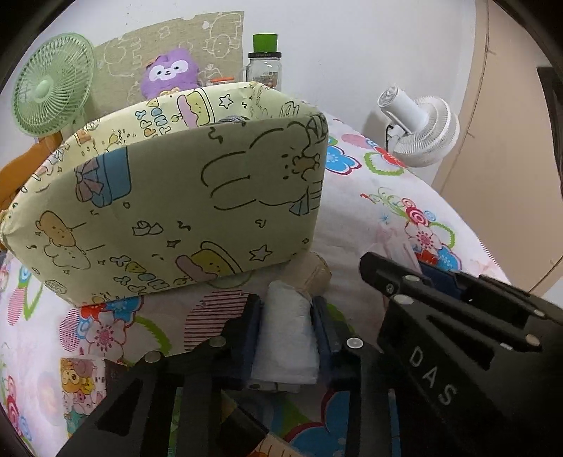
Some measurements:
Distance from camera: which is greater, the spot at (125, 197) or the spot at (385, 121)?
spot at (385, 121)

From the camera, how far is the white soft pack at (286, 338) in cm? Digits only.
9.2

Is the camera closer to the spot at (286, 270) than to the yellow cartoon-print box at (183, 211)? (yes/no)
no

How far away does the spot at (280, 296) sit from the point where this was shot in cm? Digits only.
11.1

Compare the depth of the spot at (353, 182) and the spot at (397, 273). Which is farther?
spot at (353, 182)

